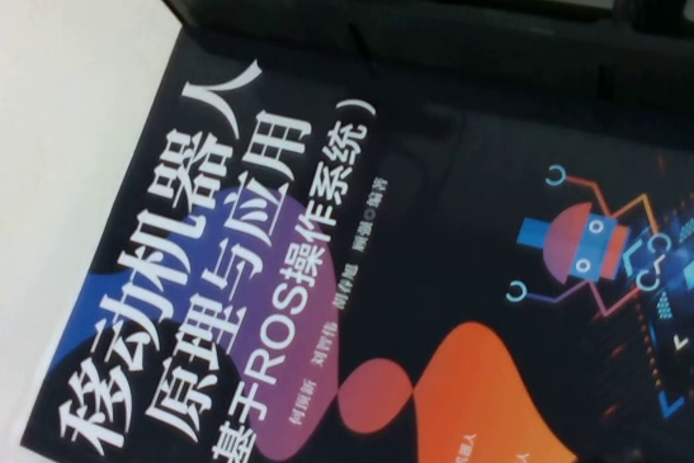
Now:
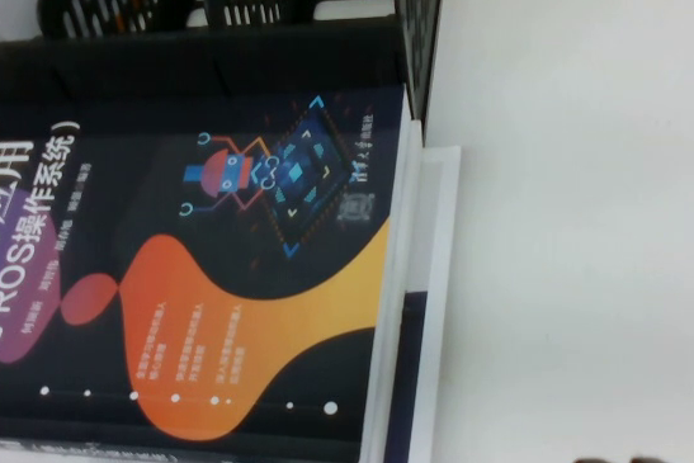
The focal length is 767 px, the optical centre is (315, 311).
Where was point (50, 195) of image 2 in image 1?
[330, 218]
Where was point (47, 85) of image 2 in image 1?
[337, 41]
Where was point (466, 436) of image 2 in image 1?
out of view
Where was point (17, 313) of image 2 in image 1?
[284, 391]
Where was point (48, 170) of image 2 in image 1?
[330, 176]
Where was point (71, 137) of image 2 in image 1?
[363, 128]
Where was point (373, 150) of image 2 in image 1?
out of view
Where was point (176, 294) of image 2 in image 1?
[492, 428]
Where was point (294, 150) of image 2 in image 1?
out of view
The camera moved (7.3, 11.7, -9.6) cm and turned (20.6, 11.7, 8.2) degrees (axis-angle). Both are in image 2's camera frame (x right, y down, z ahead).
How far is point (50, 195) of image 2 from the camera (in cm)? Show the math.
Match in image 1: (330, 218)
Lens distortion: small
Corrected for the turn = (330, 218) rotated by (-20.6, -11.7, -8.2) degrees = (176, 509)
Disparity in y = 509 − 195 = 314 px
Pixels from centre = 509 − 311 = 198 px
Depth = (focal length × move down − pixels from centre × move ahead) / disparity = (767 × 11.7 − 198 × (-9.6)) / 314 = (8973.9 − (-1900.8)) / 314 = 10874.7 / 314 = 34.6 cm
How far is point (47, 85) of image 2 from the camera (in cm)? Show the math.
Match in image 1: (337, 41)
Lens distortion: small
Corrected for the turn = (337, 41) rotated by (-20.6, -11.7, -8.2) degrees = (163, 336)
Disparity in y = 336 − 85 = 251 px
Pixels from centre = 336 − 311 = 25 px
Depth = (focal length × move down − pixels from centre × move ahead) / disparity = (767 × 11.7 − 25 × (-9.6)) / 251 = (8973.9 − (-240)) / 251 = 9213.9 / 251 = 36.7 cm
